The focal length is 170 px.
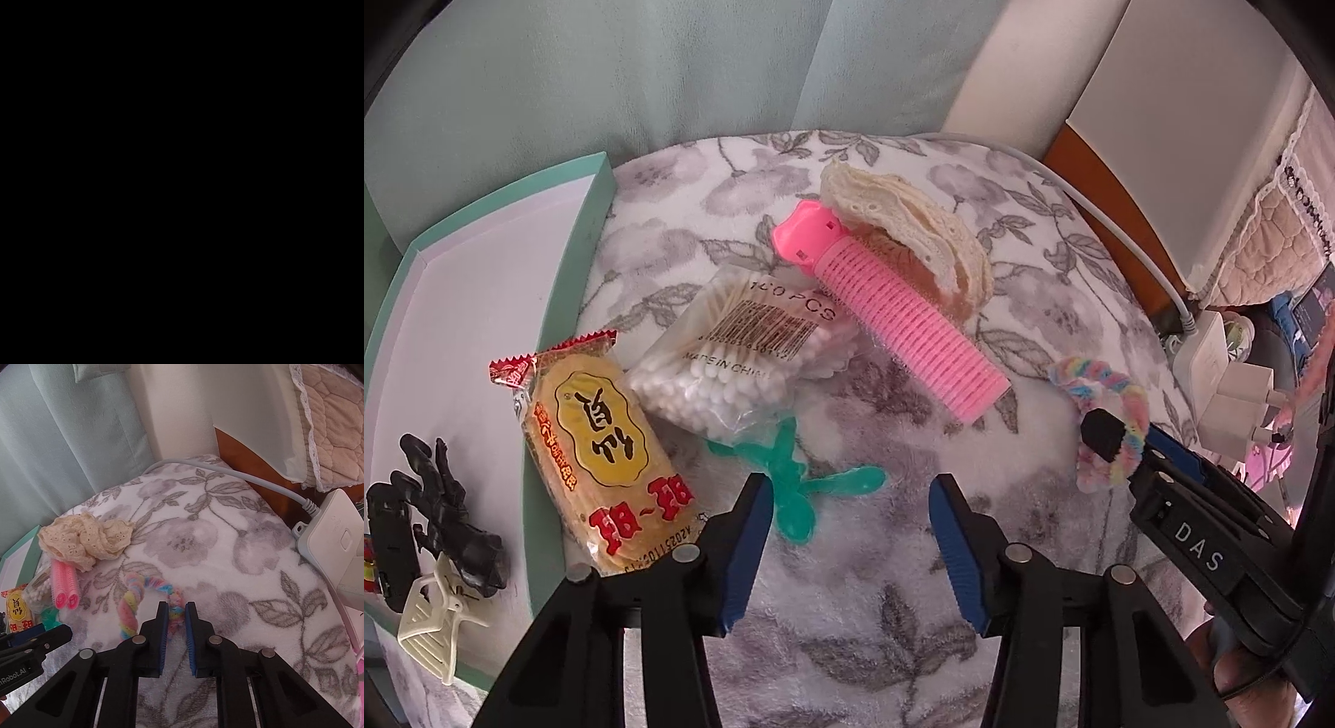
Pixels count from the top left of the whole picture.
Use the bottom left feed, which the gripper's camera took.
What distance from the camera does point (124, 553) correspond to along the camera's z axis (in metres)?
0.183

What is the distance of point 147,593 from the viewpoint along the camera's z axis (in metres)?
0.144

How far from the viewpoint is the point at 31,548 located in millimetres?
225

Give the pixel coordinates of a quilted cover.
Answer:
[345, 420]

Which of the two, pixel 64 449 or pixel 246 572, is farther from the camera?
pixel 64 449

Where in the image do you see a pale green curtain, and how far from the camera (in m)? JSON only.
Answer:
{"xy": [46, 456], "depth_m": 0.193}

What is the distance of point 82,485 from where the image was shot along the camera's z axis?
270 mm

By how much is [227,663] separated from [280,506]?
0.533ft

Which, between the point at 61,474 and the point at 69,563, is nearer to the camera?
the point at 69,563

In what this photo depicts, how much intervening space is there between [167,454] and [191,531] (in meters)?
0.198

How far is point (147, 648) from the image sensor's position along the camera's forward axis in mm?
70

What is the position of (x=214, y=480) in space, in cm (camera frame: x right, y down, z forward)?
(4.4, -9.1, 22.2)

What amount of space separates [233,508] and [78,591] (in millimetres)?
174

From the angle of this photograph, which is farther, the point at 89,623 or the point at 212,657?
the point at 89,623

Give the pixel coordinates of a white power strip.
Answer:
[339,543]

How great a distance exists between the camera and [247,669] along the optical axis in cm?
5.8

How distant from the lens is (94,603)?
0.151 meters

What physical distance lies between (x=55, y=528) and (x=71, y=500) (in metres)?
0.187

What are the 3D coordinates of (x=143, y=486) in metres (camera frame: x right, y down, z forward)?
(-0.060, -0.096, 0.261)

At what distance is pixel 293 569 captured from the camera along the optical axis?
0.122 metres
